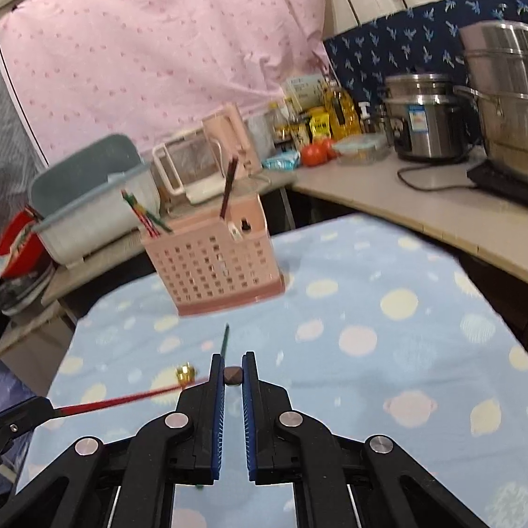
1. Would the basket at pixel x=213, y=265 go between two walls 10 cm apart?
no
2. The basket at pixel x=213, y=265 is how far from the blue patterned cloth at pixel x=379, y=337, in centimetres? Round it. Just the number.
25
